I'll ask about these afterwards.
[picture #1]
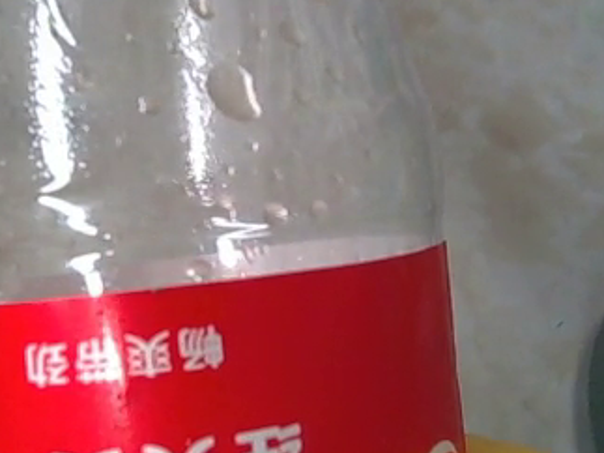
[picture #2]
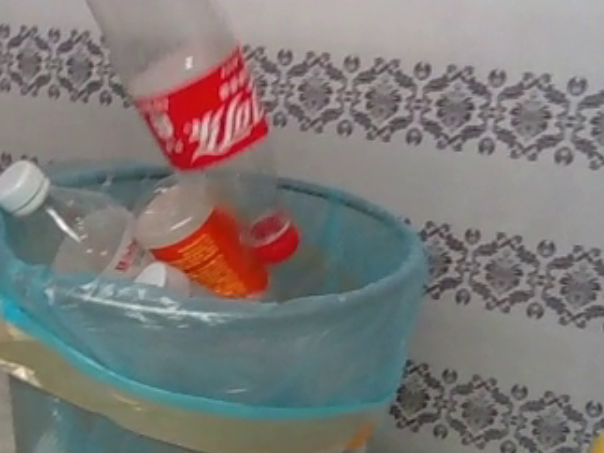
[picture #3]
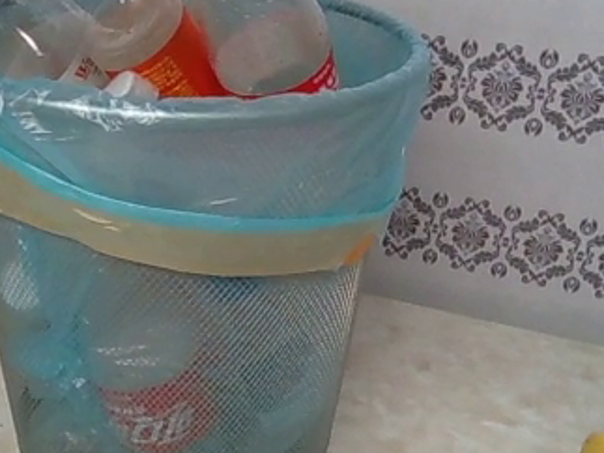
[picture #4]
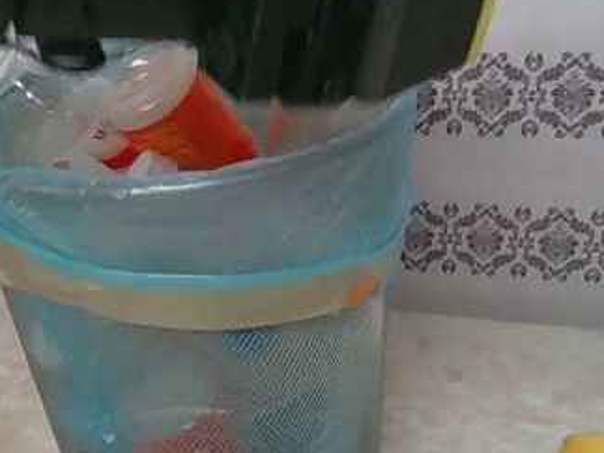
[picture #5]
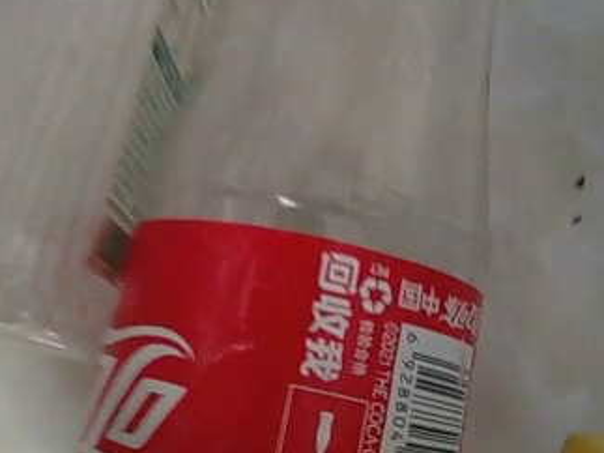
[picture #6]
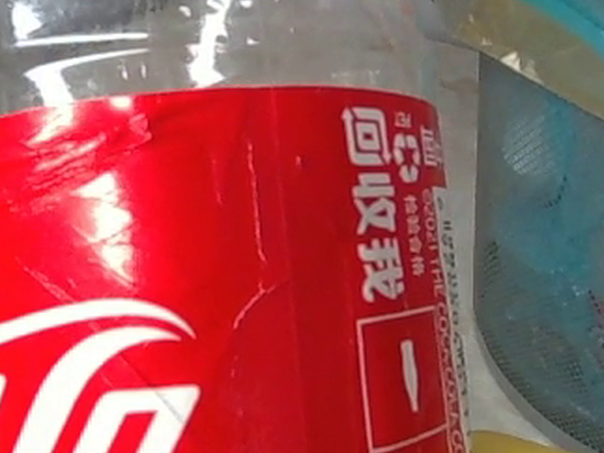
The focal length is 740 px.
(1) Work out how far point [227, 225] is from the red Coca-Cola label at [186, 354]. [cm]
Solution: 1.2
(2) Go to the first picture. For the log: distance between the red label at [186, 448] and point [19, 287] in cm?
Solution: 1.9
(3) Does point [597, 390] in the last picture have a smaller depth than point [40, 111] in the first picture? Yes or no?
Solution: No.
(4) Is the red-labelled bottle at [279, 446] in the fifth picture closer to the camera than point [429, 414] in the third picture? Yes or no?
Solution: Yes.
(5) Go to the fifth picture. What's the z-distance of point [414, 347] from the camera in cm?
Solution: 10.4
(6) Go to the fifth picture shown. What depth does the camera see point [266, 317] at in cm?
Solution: 10.1
